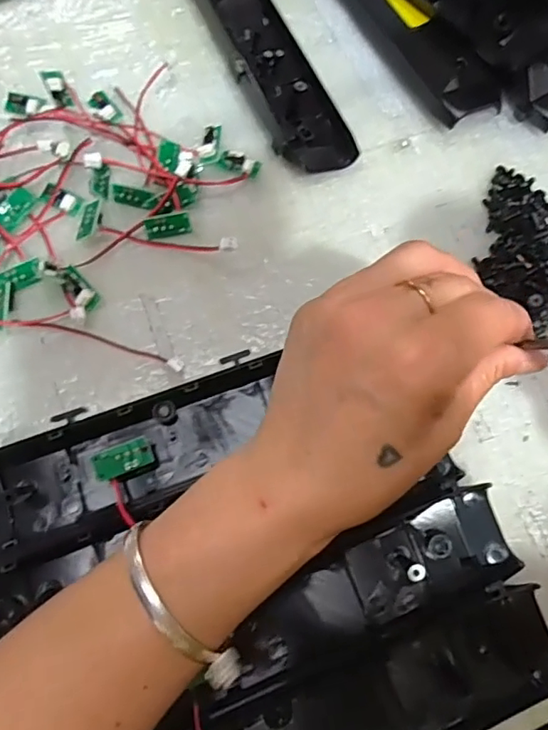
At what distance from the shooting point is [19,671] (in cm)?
18.3

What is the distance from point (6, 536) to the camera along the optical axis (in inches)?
11.22

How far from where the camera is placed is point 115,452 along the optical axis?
11.09 inches

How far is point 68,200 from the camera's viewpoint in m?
0.348

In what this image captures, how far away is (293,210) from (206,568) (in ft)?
0.802

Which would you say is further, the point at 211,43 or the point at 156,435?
the point at 211,43

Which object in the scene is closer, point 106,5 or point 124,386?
point 124,386

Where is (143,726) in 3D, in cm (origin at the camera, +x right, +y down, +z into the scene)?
(-4.5, 12.5, 18.7)

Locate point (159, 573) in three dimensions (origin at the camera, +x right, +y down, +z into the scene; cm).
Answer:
(-3.9, 7.1, 18.5)

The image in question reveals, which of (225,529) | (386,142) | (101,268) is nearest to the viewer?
(225,529)

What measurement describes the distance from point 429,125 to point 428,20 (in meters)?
0.071

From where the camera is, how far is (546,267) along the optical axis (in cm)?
33.3

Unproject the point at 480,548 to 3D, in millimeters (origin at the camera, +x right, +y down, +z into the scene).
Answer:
(109, 97, 285)

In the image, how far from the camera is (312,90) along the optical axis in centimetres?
37.9

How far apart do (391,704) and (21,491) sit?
0.220m

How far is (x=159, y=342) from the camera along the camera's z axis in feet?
1.067

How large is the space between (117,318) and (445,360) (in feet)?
0.726

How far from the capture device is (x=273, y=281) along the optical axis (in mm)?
342

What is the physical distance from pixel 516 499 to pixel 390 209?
196 millimetres

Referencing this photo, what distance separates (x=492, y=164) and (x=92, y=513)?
1.116ft

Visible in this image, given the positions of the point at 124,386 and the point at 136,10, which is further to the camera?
the point at 136,10

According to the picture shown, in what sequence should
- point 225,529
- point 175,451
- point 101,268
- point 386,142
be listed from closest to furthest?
point 225,529 < point 175,451 < point 101,268 < point 386,142

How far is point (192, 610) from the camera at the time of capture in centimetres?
18.3
